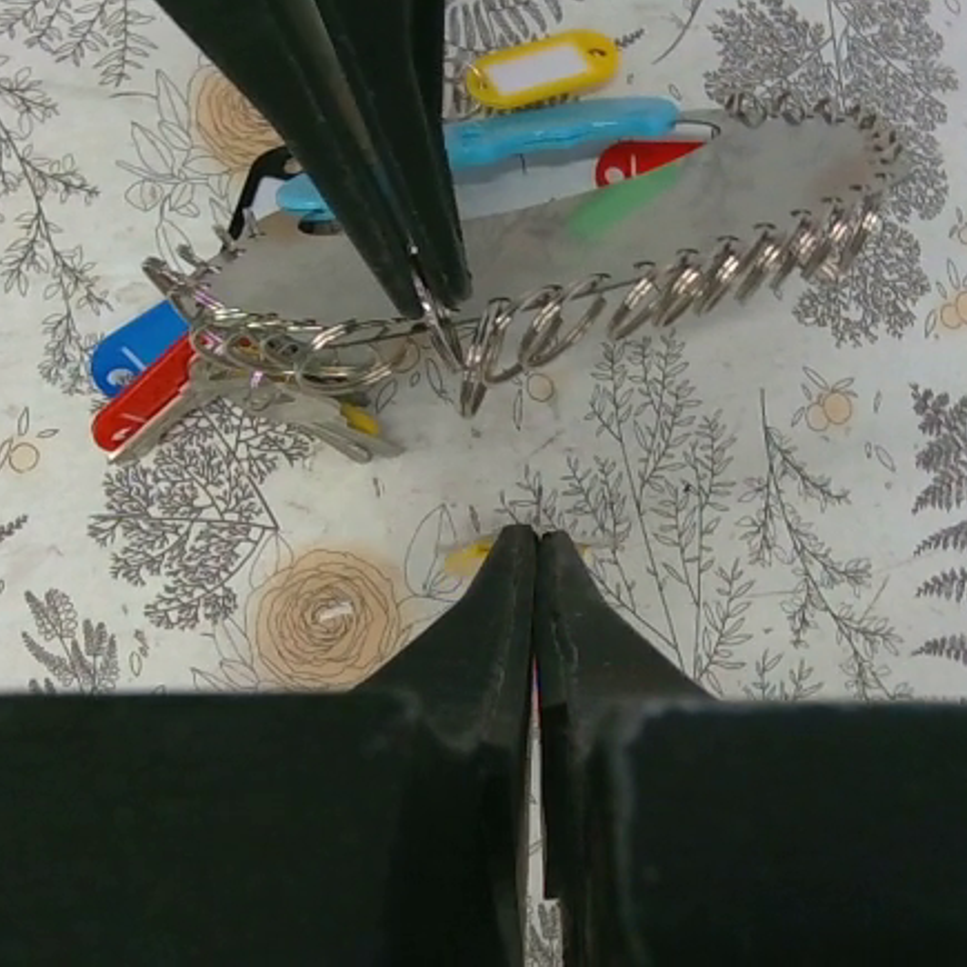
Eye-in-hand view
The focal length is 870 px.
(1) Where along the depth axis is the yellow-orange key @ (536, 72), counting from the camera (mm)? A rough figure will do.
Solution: 260
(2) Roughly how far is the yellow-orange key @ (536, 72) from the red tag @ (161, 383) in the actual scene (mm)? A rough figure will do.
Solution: 141
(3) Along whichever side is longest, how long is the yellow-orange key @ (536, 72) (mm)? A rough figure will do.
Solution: 48
